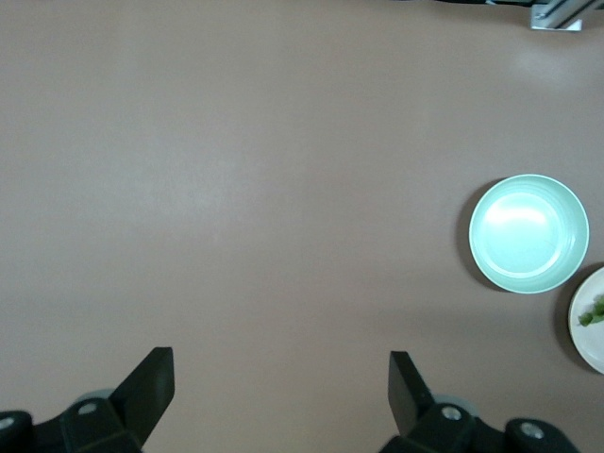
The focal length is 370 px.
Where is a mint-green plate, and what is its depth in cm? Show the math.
Pixel: (529, 233)
Opposite edges: (486, 276), (571, 191)
Span in the image = √((571 − 486)² + (276 − 191)²) = 120 px
Actual span ≈ 20.0 cm
Depth = focal length × actual span ÷ span in the image = 370 × 20.0 ÷ 120 = 61.7 cm
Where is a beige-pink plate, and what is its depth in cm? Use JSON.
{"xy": [582, 334], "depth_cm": 62.1}
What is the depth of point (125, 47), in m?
0.63
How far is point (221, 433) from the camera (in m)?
0.64
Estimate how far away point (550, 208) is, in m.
0.62
